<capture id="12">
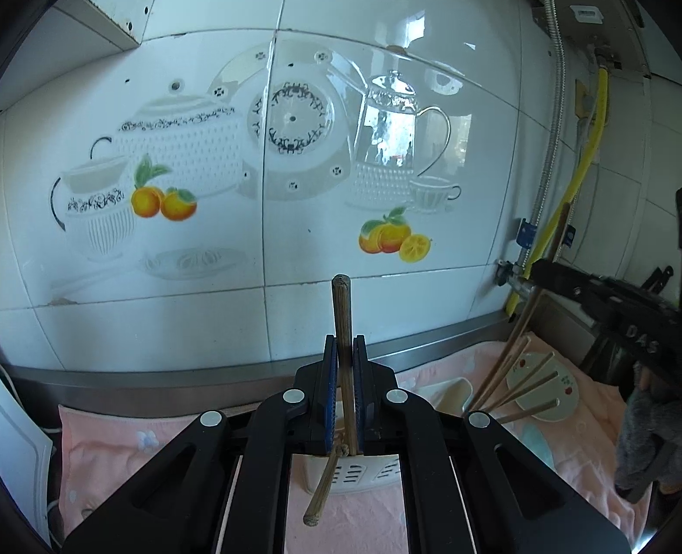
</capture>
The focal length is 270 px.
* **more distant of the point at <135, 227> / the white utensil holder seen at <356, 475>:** the white utensil holder seen at <356, 475>
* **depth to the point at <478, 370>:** 45.2cm
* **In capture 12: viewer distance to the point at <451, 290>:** 37.7cm
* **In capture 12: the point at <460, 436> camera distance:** 6.4cm
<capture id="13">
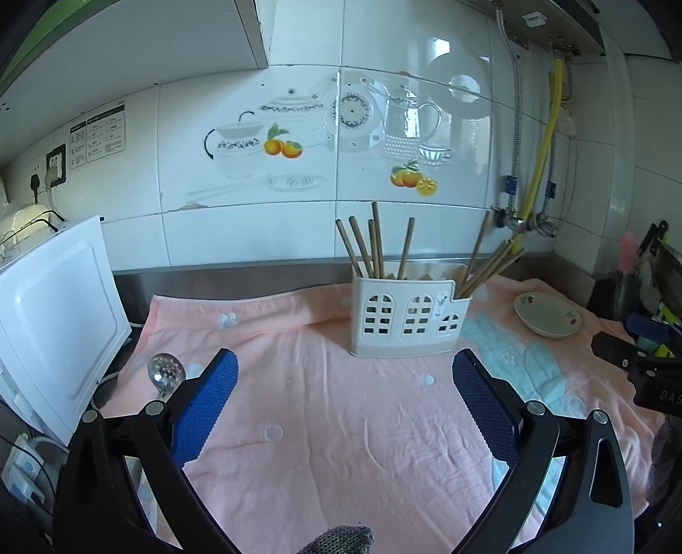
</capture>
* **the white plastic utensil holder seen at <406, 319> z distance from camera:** 39.4cm
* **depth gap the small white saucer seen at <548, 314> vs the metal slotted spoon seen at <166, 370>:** 18.1cm
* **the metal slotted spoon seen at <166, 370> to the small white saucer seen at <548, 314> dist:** 78.1cm
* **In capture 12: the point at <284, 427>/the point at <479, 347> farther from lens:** the point at <479, 347>
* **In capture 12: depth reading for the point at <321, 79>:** 18.7cm
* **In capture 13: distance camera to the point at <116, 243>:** 40.5cm
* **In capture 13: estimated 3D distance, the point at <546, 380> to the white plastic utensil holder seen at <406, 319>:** 29.0cm
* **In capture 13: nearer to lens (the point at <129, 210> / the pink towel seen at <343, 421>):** the pink towel seen at <343, 421>
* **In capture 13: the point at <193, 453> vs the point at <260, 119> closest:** the point at <193, 453>
